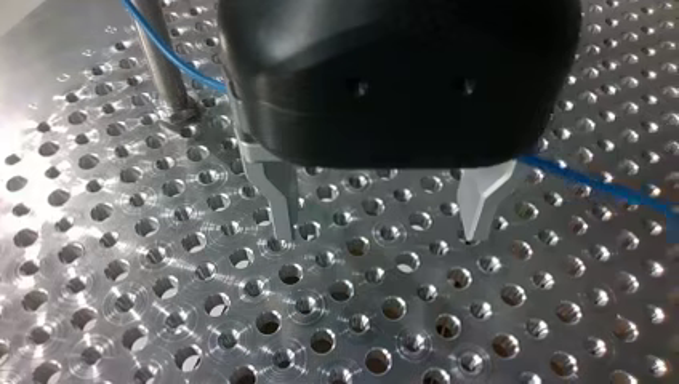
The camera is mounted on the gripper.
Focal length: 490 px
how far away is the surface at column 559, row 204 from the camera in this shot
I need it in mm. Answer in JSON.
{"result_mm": 205}
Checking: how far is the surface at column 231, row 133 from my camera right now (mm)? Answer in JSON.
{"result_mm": 221}
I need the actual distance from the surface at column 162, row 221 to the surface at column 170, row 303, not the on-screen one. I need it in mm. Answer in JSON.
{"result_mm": 36}
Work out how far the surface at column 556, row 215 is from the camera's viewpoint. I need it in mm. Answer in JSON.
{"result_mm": 202}
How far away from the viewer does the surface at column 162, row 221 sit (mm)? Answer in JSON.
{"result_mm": 194}
